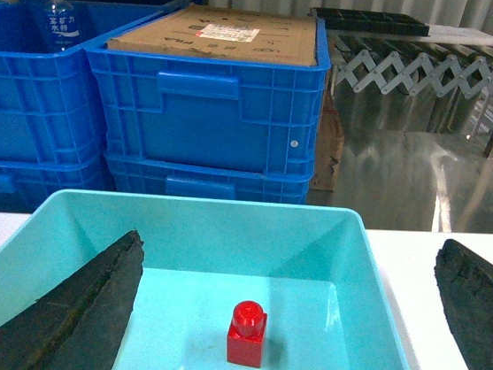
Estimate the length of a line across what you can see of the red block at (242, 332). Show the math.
True size ≈ 3.0 cm
Opposite edges: (229, 331), (264, 335)
Size in the image = √((264 - 229)² + (335 - 331)²) = 35 px
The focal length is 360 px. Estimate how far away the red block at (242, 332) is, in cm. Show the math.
Distance from the camera = focal length · true size / size in the image = 360 · 3.0 / 35 = 30.9 cm
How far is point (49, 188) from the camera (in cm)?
51.7
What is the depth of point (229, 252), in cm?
39.1
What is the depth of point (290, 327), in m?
0.352
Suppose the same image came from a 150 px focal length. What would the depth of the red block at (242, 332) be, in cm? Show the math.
Distance from the camera = focal length · true size / size in the image = 150 · 3.0 / 35 = 12.9 cm
